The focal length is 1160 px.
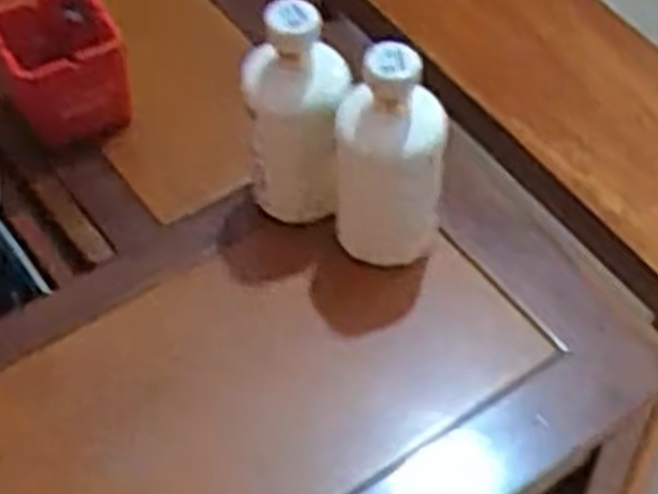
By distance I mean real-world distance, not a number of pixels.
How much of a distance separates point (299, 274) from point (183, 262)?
98mm

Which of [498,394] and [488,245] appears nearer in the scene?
[498,394]

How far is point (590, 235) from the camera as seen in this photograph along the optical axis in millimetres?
1434

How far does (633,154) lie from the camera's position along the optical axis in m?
1.478

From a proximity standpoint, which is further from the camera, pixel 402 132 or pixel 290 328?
pixel 290 328

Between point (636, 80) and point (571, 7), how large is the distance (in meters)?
0.231

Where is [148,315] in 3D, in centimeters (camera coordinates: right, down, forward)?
(-14.5, 5.5, 93.8)

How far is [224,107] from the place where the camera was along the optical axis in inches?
58.46

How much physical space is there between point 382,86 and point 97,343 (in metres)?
0.307

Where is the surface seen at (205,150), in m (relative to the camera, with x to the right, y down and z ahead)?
(-0.162, -0.127, 1.534)

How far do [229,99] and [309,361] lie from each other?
630 mm

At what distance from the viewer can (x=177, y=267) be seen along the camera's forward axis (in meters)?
0.971

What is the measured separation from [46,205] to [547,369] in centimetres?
44.8

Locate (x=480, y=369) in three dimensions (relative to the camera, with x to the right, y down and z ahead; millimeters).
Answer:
(117, 94, 893)

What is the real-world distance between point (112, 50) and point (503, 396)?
0.446m

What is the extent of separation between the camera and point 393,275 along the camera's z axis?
0.944m

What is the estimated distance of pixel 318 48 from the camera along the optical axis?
3.012 ft

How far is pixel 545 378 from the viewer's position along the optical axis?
35.11 inches

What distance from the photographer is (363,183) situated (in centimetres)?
89.9

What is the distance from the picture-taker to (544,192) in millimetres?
1488

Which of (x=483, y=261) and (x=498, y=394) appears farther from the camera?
(x=483, y=261)
